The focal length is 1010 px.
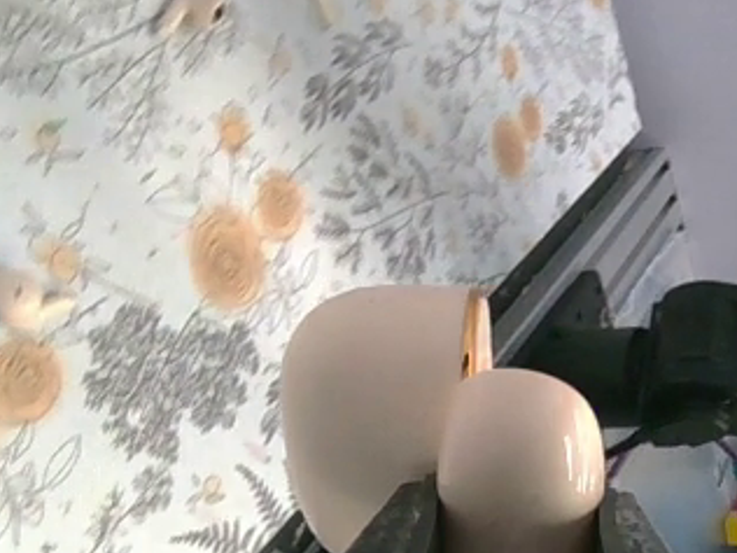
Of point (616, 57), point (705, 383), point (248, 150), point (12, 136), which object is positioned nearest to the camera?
point (12, 136)

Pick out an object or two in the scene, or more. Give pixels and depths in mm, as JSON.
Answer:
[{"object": "case", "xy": [521, 451], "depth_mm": 121}]

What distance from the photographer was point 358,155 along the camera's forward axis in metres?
0.501

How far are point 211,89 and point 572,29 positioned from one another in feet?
1.248

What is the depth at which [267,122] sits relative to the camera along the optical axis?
45.0 cm

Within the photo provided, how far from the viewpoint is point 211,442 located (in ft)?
1.322

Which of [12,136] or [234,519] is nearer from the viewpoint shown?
[12,136]

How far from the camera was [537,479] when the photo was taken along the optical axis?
0.397ft

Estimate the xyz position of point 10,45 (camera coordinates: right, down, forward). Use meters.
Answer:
(-0.113, -0.073, 0.354)

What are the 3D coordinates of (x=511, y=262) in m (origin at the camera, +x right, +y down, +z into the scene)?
(0.090, -0.008, 0.618)

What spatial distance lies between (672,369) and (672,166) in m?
0.376

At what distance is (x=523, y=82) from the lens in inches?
25.70

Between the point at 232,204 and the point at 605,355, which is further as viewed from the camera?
the point at 605,355

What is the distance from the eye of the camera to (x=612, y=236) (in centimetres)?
74.8

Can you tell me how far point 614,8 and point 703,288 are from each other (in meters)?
0.350

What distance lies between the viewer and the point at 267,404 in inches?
16.90

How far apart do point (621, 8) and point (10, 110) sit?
58.3cm

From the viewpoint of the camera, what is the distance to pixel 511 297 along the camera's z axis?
0.615m
